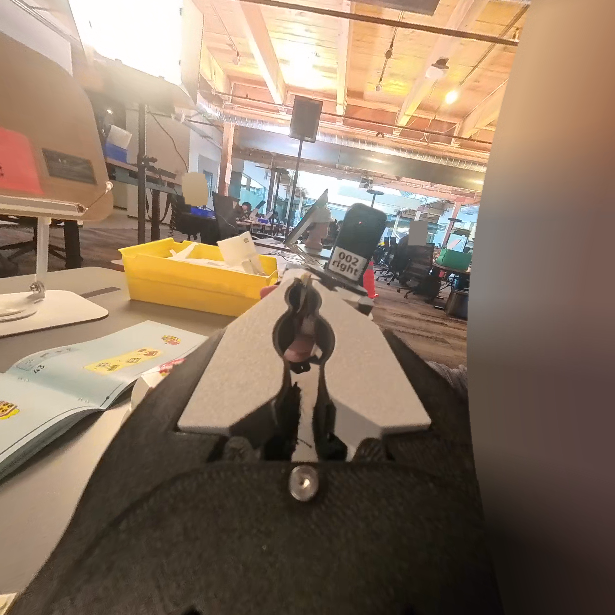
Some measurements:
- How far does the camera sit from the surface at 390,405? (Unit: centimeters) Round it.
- 7 cm.
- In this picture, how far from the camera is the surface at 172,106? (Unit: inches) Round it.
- 31 in.
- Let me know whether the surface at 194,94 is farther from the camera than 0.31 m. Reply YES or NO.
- YES.
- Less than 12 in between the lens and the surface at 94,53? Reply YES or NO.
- NO.
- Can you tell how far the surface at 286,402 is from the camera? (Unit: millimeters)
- 70 mm.
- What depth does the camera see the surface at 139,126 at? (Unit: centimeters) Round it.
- 79 cm.
